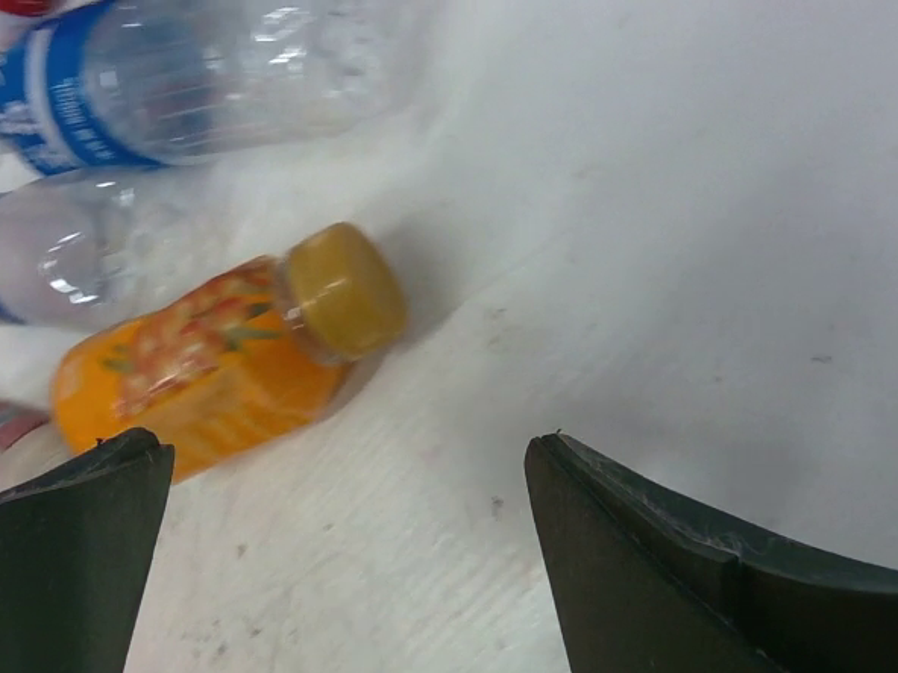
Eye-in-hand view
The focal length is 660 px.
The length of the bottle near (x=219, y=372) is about 11.7 cm.
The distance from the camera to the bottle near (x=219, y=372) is 19.2 cm.
